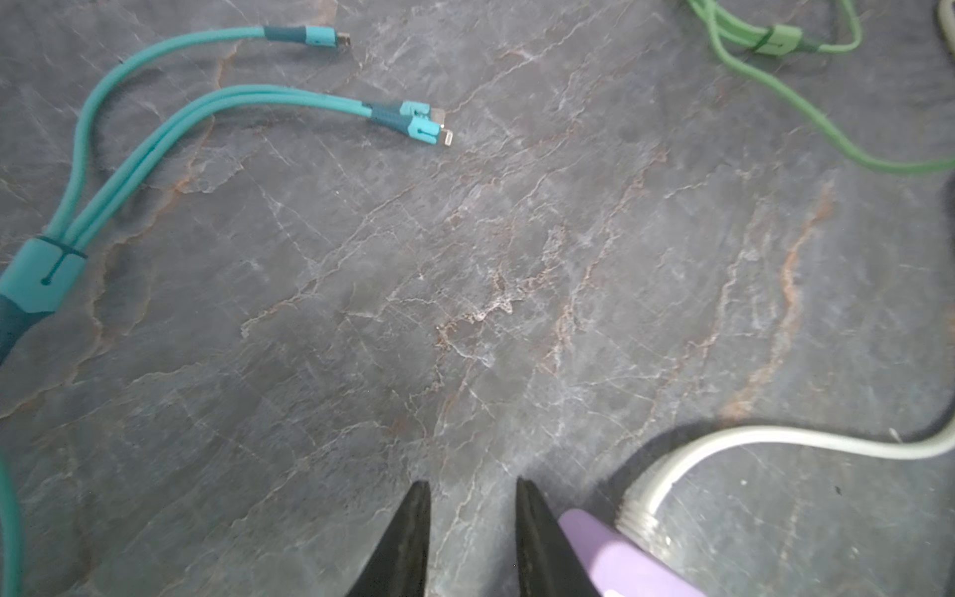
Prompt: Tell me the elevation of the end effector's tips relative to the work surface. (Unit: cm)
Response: 4.5cm

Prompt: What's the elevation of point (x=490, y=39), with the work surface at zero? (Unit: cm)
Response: 0.0cm

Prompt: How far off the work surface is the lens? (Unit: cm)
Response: 14.7cm

